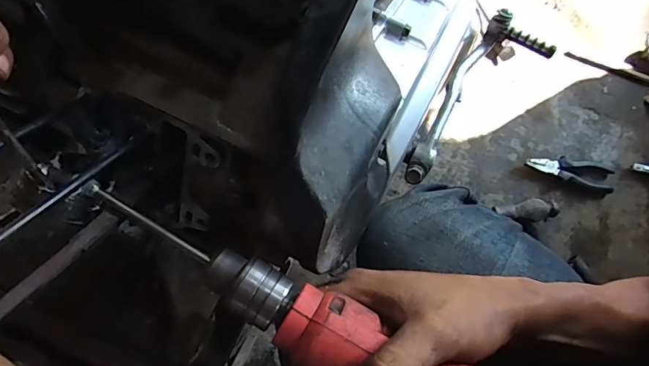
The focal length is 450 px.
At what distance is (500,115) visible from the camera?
2.974 ft

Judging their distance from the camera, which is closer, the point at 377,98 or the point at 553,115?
the point at 377,98

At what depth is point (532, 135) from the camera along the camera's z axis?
808 mm

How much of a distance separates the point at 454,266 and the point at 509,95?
2.150ft

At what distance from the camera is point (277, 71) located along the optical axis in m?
0.271

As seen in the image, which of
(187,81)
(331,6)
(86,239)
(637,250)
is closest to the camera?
(331,6)

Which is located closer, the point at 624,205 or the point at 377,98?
the point at 377,98

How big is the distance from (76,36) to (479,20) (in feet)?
2.453

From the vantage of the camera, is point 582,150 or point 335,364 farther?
point 582,150

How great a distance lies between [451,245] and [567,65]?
0.690 m

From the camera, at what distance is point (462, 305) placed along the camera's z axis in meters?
0.245

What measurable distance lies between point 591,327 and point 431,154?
0.165 m

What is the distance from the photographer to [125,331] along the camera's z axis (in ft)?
1.382

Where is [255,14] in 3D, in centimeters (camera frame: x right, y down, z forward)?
(-3.8, -9.3, 25.1)

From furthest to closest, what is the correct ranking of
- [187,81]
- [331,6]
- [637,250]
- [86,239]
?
1. [637,250]
2. [187,81]
3. [86,239]
4. [331,6]

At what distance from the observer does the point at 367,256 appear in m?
0.334

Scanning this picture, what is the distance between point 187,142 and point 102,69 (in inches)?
2.86

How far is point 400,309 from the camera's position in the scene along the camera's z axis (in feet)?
0.819

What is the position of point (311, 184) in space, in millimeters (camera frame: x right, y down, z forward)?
(-7, 1, 242)

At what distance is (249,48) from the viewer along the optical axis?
274 millimetres

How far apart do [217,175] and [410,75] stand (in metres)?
0.177

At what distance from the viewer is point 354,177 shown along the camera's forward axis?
0.258 meters

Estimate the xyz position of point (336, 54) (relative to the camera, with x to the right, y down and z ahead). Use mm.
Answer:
(7, -71, 251)
